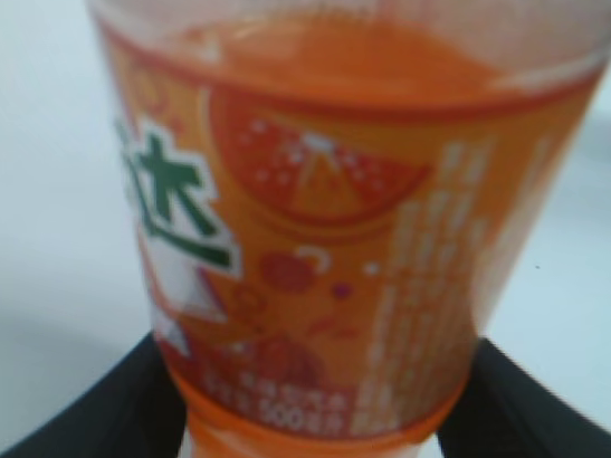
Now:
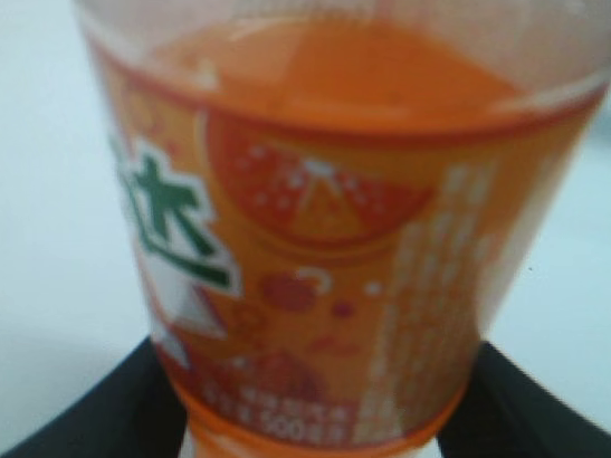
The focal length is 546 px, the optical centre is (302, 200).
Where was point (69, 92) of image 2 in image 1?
[76, 86]
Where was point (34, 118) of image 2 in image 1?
[40, 113]
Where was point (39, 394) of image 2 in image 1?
[41, 386]
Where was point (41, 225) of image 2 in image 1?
[46, 218]
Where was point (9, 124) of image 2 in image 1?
[15, 118]
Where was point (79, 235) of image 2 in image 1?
[83, 228]
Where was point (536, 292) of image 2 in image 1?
[539, 292]
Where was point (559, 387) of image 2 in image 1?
[560, 387]
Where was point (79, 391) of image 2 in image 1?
[81, 383]
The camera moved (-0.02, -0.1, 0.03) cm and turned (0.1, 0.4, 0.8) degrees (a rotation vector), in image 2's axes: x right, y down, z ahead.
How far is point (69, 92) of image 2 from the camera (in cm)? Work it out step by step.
Same point in image 1: (76, 86)
Lens distortion: small
Without the rotation = (76, 86) rotated by (-0.1, -0.4, -0.8) degrees = (70, 90)
Parallax in y = 90 − 92 = -2 px, too small to triangulate
Depth ≈ 32.3 cm
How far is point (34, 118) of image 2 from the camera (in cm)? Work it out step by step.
Same point in image 1: (40, 113)
Lens distortion: small
Without the rotation = (40, 113) rotated by (-0.1, -0.4, -0.8) degrees = (34, 117)
Parallax in y = 117 − 118 = -1 px, too small to triangulate
Depth ≈ 30.1 cm
